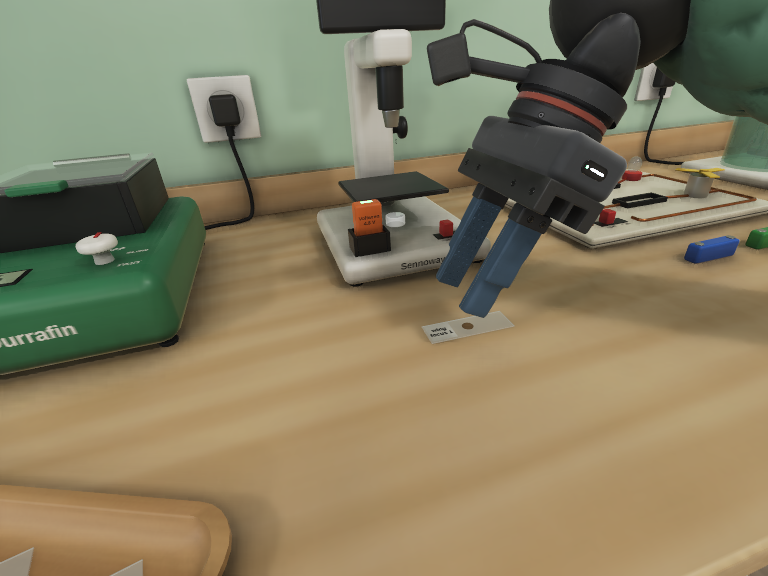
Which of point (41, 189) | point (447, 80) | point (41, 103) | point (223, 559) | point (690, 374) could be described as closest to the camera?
point (223, 559)

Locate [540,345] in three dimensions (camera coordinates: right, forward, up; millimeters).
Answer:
(124, 303, -45)

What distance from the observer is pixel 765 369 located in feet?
0.875

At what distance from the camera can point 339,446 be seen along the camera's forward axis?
231 millimetres

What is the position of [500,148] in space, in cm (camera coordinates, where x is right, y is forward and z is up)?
(8.1, 26.6, 9.7)

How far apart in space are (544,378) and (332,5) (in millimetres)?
375

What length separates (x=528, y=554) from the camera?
0.174 metres

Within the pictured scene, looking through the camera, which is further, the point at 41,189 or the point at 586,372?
the point at 41,189

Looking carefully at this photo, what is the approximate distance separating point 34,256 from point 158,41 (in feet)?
1.121

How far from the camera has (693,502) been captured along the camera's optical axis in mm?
191

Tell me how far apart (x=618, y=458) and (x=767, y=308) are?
0.243 meters

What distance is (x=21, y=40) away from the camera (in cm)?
46.7

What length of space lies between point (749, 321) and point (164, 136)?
709 mm

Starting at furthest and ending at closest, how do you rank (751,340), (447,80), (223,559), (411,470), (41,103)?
1. (41,103)
2. (751,340)
3. (447,80)
4. (411,470)
5. (223,559)

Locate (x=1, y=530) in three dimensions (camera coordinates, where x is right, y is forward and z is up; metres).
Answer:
(-0.191, 0.191, -0.121)

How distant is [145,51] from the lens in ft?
1.660

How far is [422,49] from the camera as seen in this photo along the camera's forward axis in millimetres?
603

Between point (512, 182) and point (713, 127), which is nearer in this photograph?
point (512, 182)

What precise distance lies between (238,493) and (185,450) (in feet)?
0.169

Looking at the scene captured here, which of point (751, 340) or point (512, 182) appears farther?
point (751, 340)

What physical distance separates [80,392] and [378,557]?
252 mm

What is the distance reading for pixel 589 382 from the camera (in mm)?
265

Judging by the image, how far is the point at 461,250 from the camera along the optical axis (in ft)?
1.026
